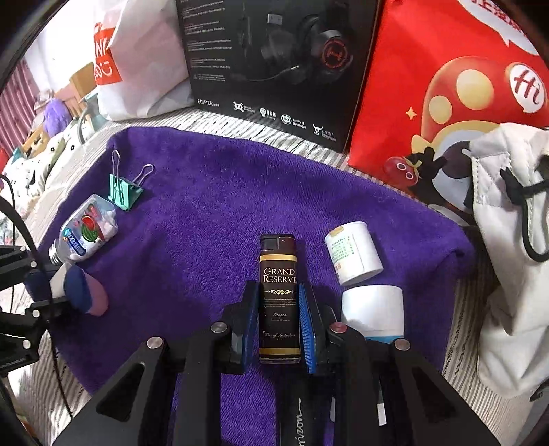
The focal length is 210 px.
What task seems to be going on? Gripping a small black bottle
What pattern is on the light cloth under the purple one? Stripes
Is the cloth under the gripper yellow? No, it's purple
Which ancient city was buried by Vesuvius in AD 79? Pompeii
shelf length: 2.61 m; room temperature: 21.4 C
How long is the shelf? 2.61 m
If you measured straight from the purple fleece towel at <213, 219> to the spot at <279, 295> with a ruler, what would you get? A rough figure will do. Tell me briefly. Around 8 centimeters.
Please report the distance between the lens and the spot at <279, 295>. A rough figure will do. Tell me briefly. Maybe 12 centimeters.
